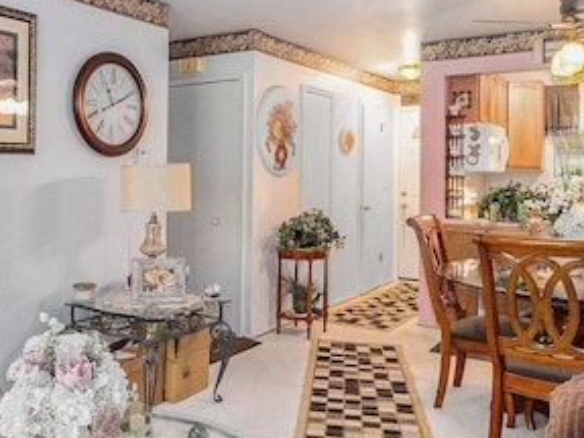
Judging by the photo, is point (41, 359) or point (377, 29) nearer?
point (41, 359)

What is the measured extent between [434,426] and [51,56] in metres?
2.85

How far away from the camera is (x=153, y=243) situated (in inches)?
137

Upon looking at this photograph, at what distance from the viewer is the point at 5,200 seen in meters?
3.08

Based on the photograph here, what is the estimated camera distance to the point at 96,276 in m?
3.67

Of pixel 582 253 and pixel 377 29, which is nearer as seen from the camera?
pixel 582 253

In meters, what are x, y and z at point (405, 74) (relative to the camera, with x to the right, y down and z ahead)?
(1.03, -1.34, 5.97)

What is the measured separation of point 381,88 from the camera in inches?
286

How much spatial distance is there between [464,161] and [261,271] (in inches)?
83.3

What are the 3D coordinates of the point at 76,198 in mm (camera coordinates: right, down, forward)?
(-1258, -118, 3517)

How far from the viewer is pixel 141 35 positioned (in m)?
3.94

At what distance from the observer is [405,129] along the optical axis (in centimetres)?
801

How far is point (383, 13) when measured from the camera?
4.44m

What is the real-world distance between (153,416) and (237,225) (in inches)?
114

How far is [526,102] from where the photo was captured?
6476mm

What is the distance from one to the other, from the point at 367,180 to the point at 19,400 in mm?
5832

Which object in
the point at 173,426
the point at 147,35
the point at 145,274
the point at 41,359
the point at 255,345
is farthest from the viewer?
the point at 255,345

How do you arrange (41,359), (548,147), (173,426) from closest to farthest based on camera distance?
(41,359), (173,426), (548,147)

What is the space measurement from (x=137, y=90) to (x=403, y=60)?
3.08m

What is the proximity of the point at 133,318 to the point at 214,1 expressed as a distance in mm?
2157

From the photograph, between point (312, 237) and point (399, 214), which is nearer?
point (312, 237)

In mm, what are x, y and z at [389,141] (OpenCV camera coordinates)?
(1118, -916, 7591)

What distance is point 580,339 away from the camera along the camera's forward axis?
3.50 metres
